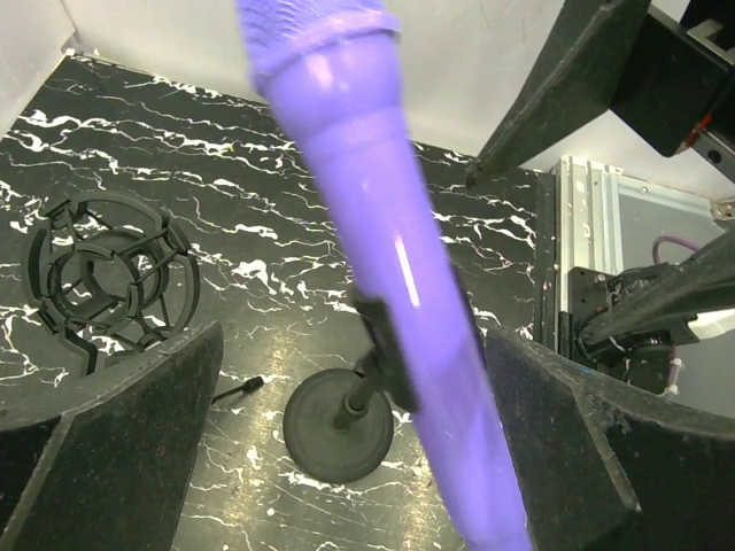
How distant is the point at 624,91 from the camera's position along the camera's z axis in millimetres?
196

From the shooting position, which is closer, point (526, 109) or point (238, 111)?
point (526, 109)

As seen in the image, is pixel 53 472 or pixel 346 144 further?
pixel 346 144

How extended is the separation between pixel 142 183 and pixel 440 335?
0.527 meters

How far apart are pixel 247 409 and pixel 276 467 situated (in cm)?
6.6

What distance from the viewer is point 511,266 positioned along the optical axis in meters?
0.588

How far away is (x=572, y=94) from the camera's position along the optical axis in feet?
0.604

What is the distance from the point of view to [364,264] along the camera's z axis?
14.8 cm

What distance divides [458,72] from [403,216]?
504mm

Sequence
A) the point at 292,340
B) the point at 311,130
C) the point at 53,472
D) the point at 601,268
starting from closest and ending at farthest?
1. the point at 53,472
2. the point at 311,130
3. the point at 292,340
4. the point at 601,268

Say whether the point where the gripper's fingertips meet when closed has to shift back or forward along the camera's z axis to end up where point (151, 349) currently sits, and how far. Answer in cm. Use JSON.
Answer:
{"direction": "back", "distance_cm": 3.5}

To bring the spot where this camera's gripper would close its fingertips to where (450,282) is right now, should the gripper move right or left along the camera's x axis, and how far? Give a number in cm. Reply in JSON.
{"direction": "right", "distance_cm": 3.4}

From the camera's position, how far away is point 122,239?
0.239 m

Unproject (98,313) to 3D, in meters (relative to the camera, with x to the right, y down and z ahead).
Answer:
(-0.150, 0.020, 0.257)

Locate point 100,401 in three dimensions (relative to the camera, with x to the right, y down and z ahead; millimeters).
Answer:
(-47, 22, 82)

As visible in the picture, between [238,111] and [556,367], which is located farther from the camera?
[238,111]

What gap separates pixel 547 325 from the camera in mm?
560

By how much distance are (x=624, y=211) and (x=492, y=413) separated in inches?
24.38

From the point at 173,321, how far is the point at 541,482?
1.506 feet

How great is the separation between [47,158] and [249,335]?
0.350 m

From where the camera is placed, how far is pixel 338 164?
141 mm

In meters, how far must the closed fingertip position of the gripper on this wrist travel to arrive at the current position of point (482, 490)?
0.076

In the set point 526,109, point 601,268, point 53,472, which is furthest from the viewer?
point 601,268

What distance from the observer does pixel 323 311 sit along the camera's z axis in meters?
0.525

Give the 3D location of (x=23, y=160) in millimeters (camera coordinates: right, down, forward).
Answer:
(-418, -149, 554)

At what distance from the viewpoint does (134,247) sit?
0.783 ft

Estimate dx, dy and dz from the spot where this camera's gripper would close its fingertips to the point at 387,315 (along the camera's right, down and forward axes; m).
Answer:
(0.011, -0.006, 0.001)
